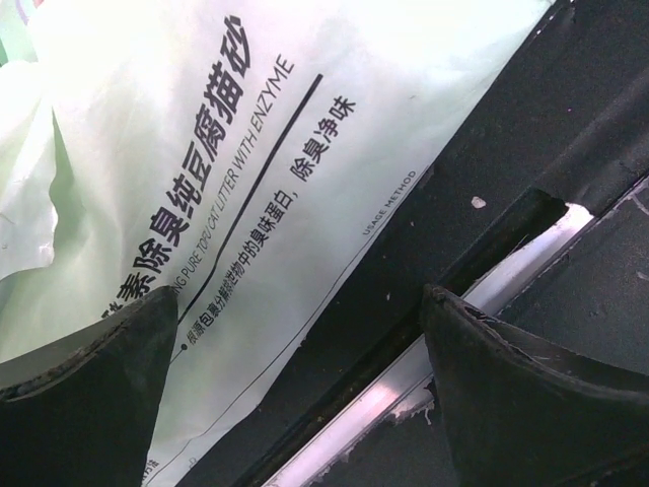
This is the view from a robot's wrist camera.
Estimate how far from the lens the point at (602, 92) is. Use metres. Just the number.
0.130

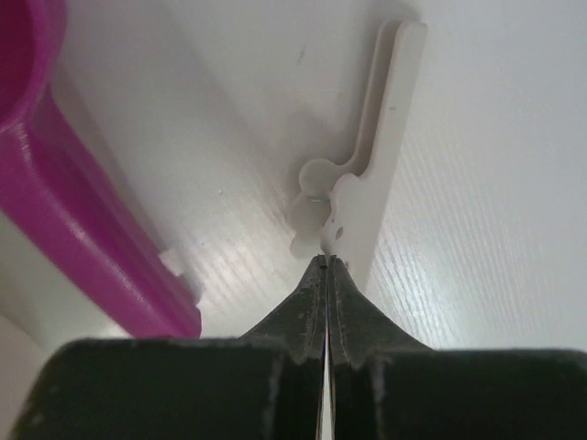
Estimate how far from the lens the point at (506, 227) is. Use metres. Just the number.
0.206

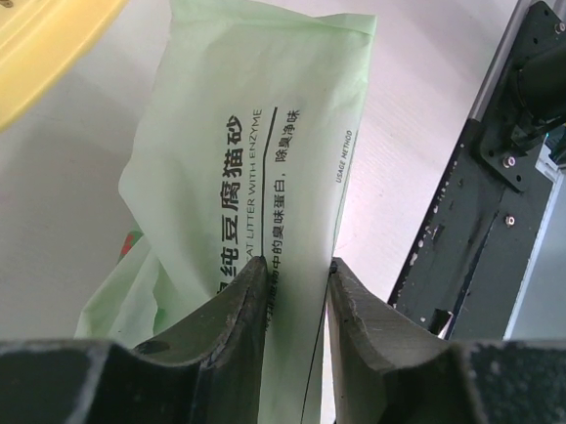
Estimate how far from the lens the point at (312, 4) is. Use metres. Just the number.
0.324

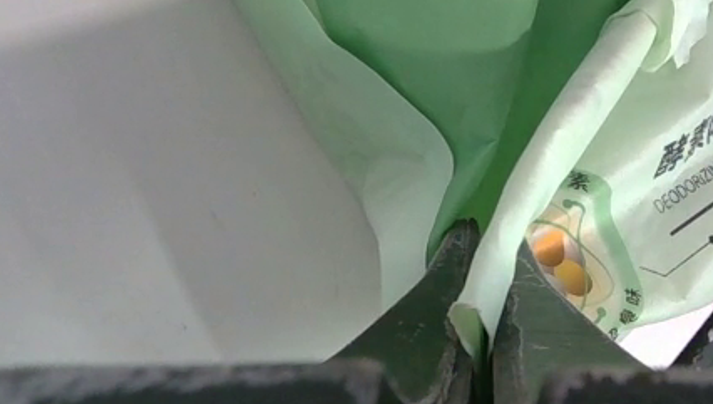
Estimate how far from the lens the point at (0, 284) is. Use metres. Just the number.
0.148

